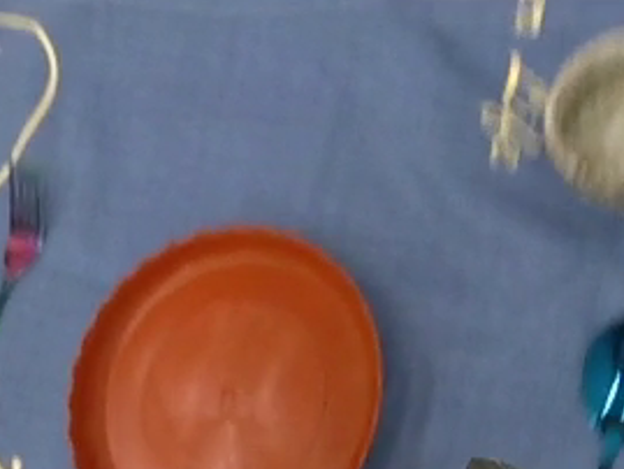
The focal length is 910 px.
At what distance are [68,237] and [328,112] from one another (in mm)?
168

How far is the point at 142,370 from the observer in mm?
483

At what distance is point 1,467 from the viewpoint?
19.38 inches

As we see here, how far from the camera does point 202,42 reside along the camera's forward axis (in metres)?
0.548

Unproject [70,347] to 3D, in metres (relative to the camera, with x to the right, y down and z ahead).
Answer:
(-0.138, 0.064, 0.505)

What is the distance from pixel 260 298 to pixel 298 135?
0.093m

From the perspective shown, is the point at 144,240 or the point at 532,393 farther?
the point at 144,240

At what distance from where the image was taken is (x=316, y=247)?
1.508 ft

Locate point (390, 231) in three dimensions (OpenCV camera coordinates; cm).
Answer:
(3.9, -0.1, 46.9)

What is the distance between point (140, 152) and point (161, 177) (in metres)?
0.024

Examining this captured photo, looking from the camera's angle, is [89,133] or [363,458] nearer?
[363,458]

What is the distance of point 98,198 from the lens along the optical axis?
0.534m

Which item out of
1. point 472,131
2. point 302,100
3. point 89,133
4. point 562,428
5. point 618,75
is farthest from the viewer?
point 89,133

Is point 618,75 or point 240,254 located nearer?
point 618,75

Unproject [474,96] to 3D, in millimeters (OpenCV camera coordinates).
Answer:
(80, -68, 482)

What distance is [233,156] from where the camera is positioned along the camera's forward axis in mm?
515

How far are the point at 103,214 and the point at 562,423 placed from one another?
27.9 cm

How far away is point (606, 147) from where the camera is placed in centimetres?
44.6

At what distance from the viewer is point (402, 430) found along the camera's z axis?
43.1 cm

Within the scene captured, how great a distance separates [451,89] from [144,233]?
7.17 inches

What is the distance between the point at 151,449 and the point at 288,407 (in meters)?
0.078

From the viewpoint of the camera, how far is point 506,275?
1.453 ft

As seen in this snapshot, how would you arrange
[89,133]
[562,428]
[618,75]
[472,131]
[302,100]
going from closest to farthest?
[562,428]
[618,75]
[472,131]
[302,100]
[89,133]
